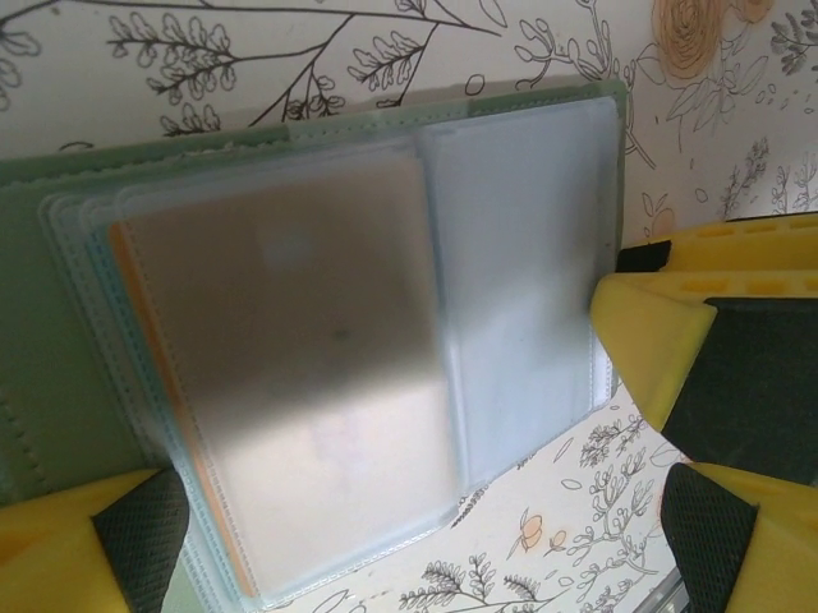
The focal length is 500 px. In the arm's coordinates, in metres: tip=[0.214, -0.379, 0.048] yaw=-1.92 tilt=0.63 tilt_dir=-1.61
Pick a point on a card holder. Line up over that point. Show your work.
Card holder: pixel (524, 231)
Spot straight below the gripper: (362, 436)
Error right in the image ~ 0.049 m
Error up in the image ~ 0.042 m
Image right, in the arm's axes = (cos(yaw), sin(yaw)) = (cos(-1.92), sin(-1.92)) = (-0.342, -0.940)
Image up, in the arm's axes = (-sin(yaw), cos(yaw)) = (0.940, -0.342)
Move = error right * image right + error up * image up = 0.049 * (-0.342, -0.940) + 0.042 * (0.940, -0.342) = (0.023, -0.060) m
Goal = tip + move = (0.214, -0.379) + (0.023, -0.060) = (0.237, -0.439) m
Length of the move = sqrt(0.023**2 + (-0.060)**2) = 0.064 m
Lined up to begin with (within 0.02 m)? 0.064 >= 0.02, so no
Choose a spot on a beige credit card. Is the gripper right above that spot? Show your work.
Beige credit card: pixel (294, 370)
Spot straight below the gripper: (362, 436)
Error right in the image ~ -0.014 m
Error up in the image ~ 0.019 m
Image right, in the arm's axes = (cos(yaw), sin(yaw)) = (cos(-1.92), sin(-1.92)) = (-0.342, -0.940)
Image up, in the arm's axes = (-sin(yaw), cos(yaw)) = (0.940, -0.342)
Move = error right * image right + error up * image up = -0.014 * (-0.342, -0.940) + 0.019 * (0.940, -0.342) = (0.023, 0.007) m
Goal = tip + move = (0.214, -0.379) + (0.023, 0.007) = (0.237, -0.372) m
Length of the move = sqrt(0.023**2 + 0.007**2) = 0.024 m
Lined up (within 0.02 m)? 0.024 >= 0.02, so no
